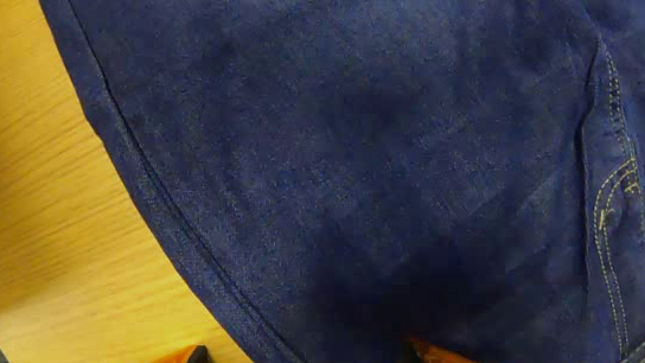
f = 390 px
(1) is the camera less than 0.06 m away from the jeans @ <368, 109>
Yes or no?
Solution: no
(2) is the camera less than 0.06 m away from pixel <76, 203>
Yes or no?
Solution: no
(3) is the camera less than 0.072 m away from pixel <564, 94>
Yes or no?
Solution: no
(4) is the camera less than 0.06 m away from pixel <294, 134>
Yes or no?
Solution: no
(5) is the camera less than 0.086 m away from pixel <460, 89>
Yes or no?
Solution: no
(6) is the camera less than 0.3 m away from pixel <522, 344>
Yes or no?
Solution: yes
